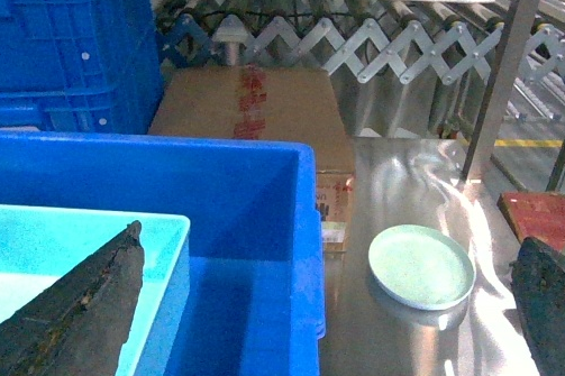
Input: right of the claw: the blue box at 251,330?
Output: No
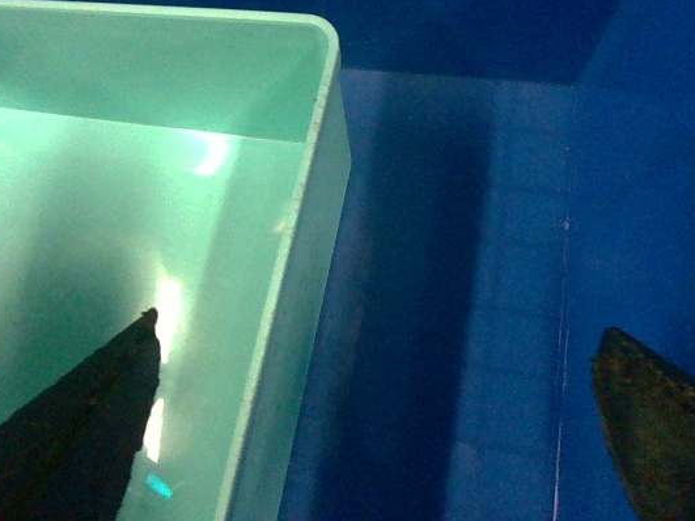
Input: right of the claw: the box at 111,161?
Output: No
